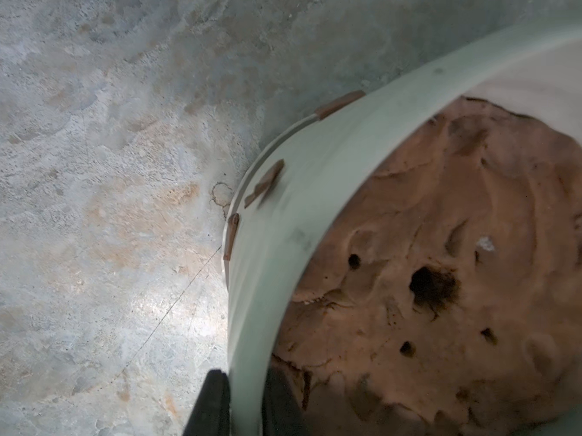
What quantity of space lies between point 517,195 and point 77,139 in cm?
25.9

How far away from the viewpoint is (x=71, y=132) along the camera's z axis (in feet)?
0.628

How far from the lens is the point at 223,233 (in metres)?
0.229

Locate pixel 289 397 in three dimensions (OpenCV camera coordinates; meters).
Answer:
(-0.001, 0.045, 0.078)

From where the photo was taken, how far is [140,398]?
242 millimetres

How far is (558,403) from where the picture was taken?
0.153 metres

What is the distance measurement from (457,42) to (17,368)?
43.5 cm

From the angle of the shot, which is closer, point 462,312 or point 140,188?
point 462,312

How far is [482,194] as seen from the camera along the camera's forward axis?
0.421 feet

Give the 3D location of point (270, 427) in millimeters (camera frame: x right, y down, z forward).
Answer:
(-5, 47, 69)

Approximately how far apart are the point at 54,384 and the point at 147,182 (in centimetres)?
18.4

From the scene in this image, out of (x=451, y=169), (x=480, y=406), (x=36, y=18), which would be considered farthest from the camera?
(x=36, y=18)

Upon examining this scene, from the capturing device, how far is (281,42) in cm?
21.7

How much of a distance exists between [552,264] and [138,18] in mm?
267

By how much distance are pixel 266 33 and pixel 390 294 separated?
0.187 metres

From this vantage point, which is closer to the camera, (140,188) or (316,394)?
(316,394)

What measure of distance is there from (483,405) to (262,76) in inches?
8.72

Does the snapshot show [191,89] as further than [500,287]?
Yes

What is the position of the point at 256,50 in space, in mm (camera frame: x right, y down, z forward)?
(-27, -117, 213)

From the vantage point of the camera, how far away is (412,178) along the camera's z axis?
12.3 centimetres

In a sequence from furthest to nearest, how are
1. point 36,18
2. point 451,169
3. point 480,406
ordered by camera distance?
point 36,18 → point 480,406 → point 451,169

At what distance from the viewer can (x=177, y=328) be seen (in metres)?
0.238

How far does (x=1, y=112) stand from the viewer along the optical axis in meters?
0.178
